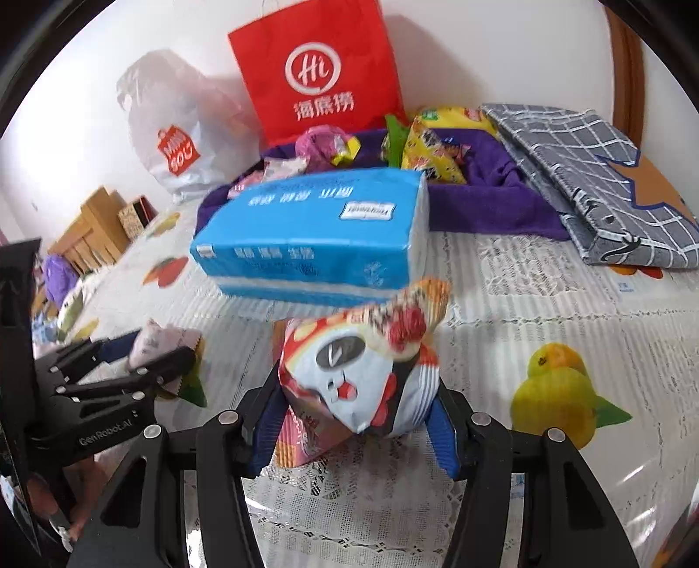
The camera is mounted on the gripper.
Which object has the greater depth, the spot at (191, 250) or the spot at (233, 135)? The spot at (233, 135) is the farther one.
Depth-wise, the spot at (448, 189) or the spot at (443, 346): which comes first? The spot at (443, 346) is closest.
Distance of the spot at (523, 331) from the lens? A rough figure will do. About 13 centimetres.
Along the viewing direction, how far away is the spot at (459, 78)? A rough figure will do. Roughly 32 centimetres.
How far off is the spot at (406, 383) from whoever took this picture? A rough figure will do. Maybe 8 centimetres.
